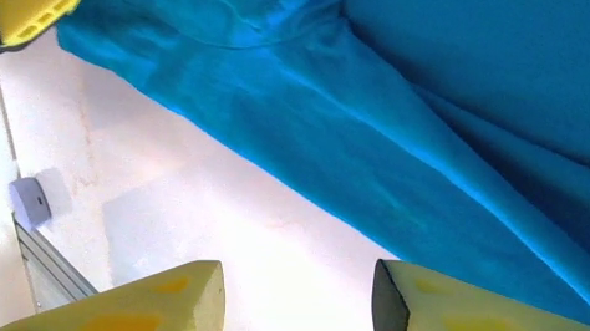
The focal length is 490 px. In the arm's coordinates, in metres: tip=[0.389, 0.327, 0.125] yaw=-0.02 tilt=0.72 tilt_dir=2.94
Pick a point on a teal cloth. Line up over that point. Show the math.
Teal cloth: pixel (474, 90)
Spot straight below the gripper: (499, 129)
Error right in the picture ≈ -0.011 m
Error up in the picture ≈ 0.012 m
Picture right, in the arm's axes = (cos(yaw), sin(yaw)) = (cos(-0.02), sin(-0.02)) = (1.000, -0.020)
Picture up, in the arm's axes = (-sin(yaw), cos(yaw)) = (0.020, 1.000)
Move = error right × picture right + error up × picture up = -0.011 × (1.000, -0.020) + 0.012 × (0.020, 1.000) = (-0.011, 0.012) m
Goal = tip + move = (0.389, 0.327) + (-0.011, 0.012) = (0.378, 0.339) m
Length of the move = √((-0.011)² + 0.012²) = 0.016 m
Lined up before the move (within 0.02 m)? 0.016 < 0.02, so yes
